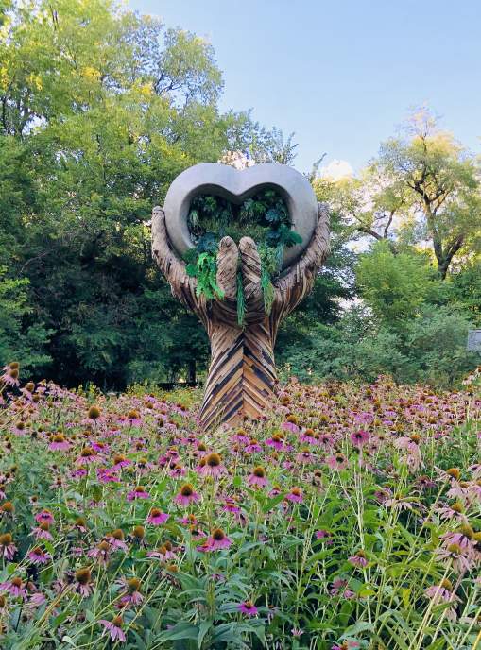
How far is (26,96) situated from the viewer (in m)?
12.3

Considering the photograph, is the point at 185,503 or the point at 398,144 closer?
the point at 185,503

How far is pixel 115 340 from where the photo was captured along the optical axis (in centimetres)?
1083

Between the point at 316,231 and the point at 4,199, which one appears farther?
the point at 4,199

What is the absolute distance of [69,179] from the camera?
35.2 feet

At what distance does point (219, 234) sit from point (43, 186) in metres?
8.17

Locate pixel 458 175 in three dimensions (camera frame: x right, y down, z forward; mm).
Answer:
(8092, -5553, 18703)

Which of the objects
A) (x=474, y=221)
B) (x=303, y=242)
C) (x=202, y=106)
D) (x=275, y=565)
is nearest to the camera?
(x=275, y=565)

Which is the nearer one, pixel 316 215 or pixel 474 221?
pixel 316 215

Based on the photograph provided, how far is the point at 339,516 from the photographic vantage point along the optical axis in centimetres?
163

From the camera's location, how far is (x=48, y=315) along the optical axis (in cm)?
1066

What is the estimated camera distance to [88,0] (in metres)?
14.4

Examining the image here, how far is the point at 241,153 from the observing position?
559 inches

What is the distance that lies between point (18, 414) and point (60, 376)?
1046 centimetres

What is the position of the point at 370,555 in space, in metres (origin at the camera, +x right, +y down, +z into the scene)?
(0.36, 0.64, 1.41)

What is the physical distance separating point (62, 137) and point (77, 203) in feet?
4.72

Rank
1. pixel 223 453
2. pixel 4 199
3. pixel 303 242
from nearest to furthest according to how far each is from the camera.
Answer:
pixel 223 453 → pixel 303 242 → pixel 4 199

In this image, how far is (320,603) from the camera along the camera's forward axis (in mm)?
1585

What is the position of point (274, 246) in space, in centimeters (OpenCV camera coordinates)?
(33, -76, 484)

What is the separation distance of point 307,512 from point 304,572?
48 centimetres

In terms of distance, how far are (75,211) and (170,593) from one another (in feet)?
34.5

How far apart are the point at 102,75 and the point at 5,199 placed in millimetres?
6115

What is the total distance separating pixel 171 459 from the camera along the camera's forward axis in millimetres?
1928
